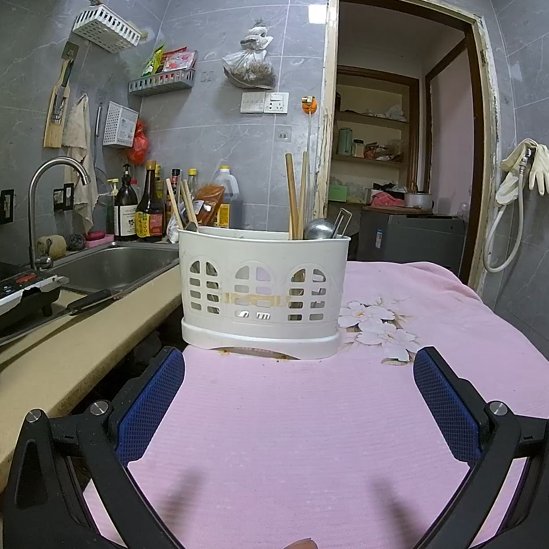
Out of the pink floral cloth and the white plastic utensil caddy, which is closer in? pink floral cloth
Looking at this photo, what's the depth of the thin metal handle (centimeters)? 30.1
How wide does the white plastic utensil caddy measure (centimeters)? 17.6
